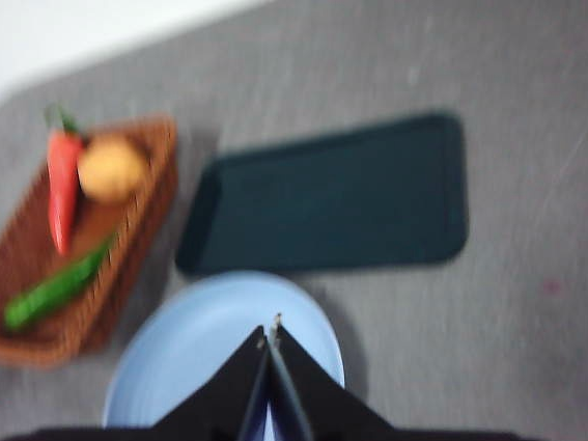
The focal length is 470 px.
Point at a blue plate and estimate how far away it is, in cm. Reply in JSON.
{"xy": [186, 341], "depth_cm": 41.3}
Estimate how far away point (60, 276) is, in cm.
47.7
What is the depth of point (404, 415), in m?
0.31
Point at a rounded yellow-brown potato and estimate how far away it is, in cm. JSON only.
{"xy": [112, 168], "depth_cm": 50.3}
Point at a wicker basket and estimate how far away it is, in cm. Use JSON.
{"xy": [23, 258], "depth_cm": 52.9}
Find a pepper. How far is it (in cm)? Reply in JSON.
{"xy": [52, 293], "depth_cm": 47.2}
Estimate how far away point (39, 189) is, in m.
0.55
